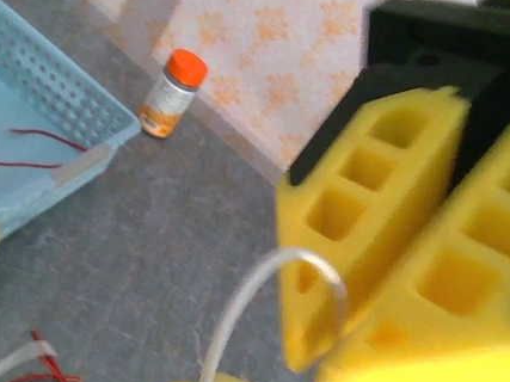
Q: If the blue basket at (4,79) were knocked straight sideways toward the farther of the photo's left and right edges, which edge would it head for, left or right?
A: Right.
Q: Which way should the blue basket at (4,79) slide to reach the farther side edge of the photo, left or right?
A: Right.
